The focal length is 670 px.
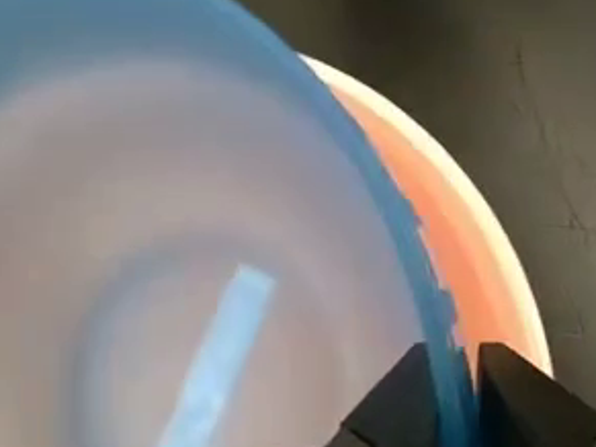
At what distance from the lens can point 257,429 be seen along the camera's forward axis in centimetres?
17.9

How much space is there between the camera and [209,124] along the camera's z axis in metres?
0.168

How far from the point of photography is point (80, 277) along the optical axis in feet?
0.638

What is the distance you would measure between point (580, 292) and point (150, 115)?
153 millimetres

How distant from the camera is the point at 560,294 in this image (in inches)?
8.80

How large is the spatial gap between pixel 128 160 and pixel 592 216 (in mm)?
156

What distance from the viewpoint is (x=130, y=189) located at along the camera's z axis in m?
0.185

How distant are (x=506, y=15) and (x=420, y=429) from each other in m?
0.217

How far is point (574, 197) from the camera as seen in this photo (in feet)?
0.751

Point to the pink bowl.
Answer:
[515,349]

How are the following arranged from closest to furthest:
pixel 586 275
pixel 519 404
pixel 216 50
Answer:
pixel 519 404 → pixel 216 50 → pixel 586 275

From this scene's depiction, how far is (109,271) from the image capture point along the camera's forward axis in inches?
7.64

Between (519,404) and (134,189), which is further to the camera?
(134,189)

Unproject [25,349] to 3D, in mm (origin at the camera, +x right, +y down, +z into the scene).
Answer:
(-75, 36, 194)

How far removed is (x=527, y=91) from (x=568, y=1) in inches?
1.53

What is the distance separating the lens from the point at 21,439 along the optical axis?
0.190 m

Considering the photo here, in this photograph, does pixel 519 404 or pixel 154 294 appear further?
pixel 154 294

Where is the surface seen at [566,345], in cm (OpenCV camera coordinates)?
(9.4, 4.2, 21.9)
